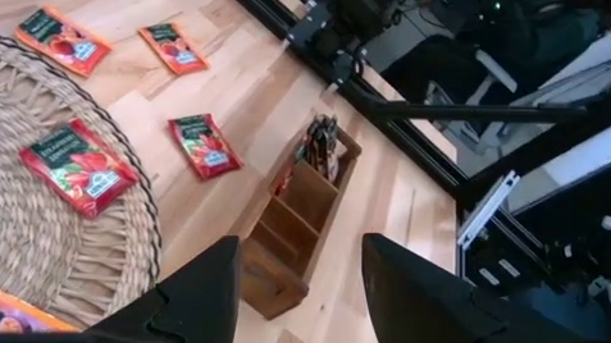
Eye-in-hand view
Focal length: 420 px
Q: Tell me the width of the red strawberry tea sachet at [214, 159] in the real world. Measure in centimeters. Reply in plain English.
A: About 7.7cm, judging by the image.
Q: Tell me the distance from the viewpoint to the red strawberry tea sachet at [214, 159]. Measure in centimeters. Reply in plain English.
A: The camera is 44.5cm from the red strawberry tea sachet at [214, 159].
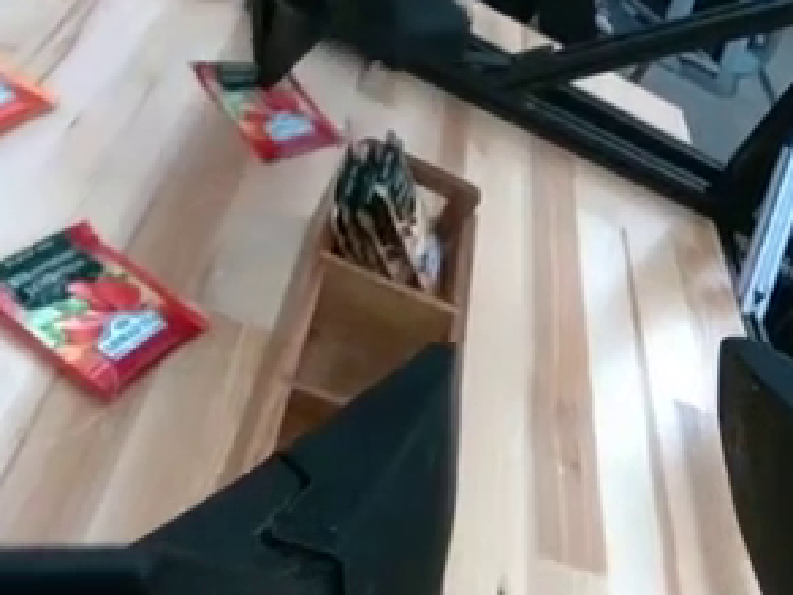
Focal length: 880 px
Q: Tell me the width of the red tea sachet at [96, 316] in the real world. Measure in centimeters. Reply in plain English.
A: About 7.6cm, judging by the image.
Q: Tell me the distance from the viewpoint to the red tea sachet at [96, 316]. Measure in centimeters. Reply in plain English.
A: The camera is 36.4cm from the red tea sachet at [96, 316].
